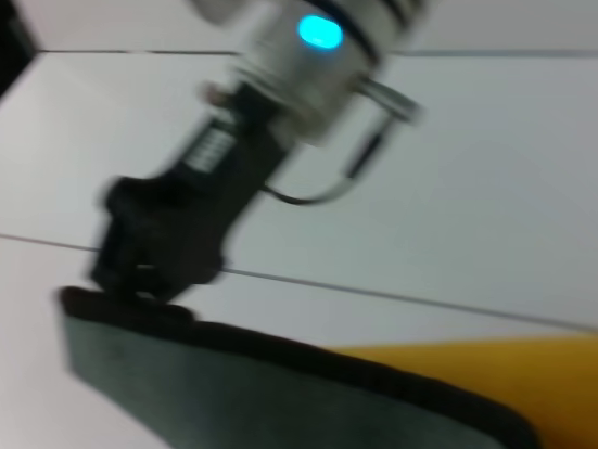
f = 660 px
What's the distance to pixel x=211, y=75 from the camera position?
around 91.5 centimeters
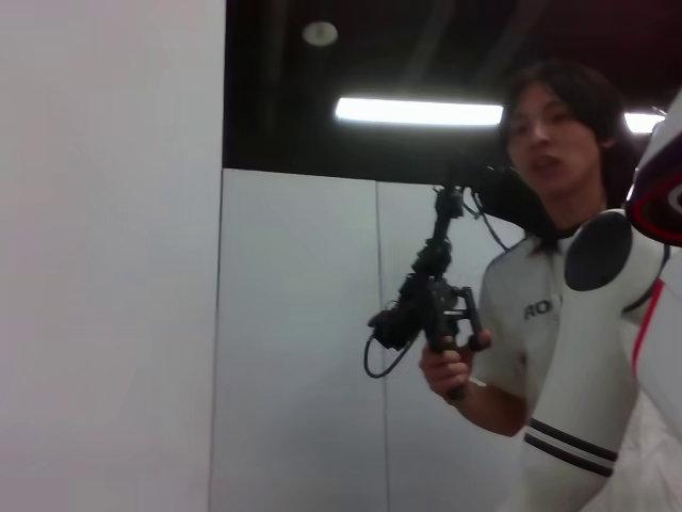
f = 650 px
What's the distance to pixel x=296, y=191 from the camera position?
around 158.5 centimeters
